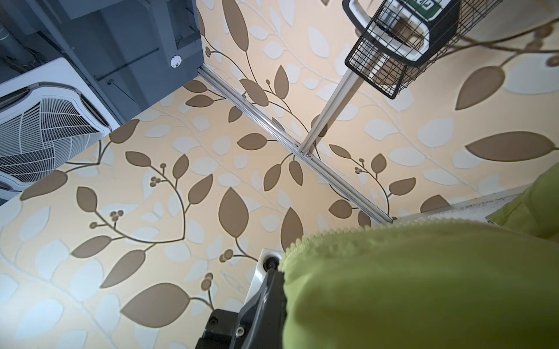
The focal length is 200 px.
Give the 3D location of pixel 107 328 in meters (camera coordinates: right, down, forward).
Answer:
(-0.430, 0.355, 0.468)

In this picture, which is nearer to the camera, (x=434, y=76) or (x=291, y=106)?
(x=434, y=76)

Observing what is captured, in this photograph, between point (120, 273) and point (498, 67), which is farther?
point (120, 273)

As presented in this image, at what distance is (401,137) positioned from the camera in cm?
50.2

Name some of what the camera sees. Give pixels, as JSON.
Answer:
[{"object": "jacket", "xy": [424, 287]}]

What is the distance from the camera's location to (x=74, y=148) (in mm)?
1665

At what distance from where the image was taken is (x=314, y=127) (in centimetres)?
63.0

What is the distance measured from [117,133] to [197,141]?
24.3 centimetres

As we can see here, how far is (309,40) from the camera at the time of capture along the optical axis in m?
0.480

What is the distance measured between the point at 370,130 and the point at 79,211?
828 mm

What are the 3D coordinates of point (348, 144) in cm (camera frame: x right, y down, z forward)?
(19.8, -7.5, 62.5)

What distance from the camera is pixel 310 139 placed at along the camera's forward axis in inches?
26.94

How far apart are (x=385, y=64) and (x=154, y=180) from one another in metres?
0.672

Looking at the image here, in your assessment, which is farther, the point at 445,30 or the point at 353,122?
the point at 353,122

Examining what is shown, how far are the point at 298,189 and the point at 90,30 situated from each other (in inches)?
110.29

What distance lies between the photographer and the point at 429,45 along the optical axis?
9.15 inches

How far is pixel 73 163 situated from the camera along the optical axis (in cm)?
57.4

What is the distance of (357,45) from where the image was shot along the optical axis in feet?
0.850
